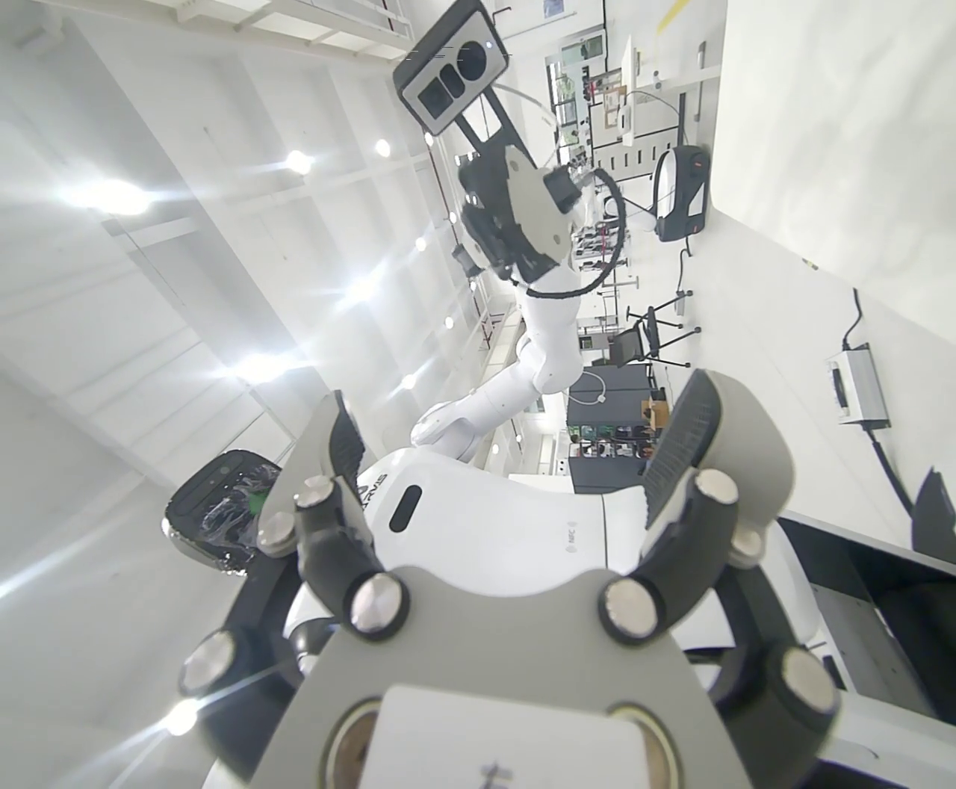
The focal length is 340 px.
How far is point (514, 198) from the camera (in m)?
0.154
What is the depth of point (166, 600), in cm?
337.3
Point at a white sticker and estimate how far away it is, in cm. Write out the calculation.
Position in the image: (433, 738)
Endpoints: (373, 737), (642, 737)
Span in pixels = 642 - 373 = 269 px
Physical span ≈ 3.7 cm
Distance from the camera = focal length * physical span / span in pixels = 340 * 3.7 / 269 = 4.7 cm
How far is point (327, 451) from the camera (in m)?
0.094
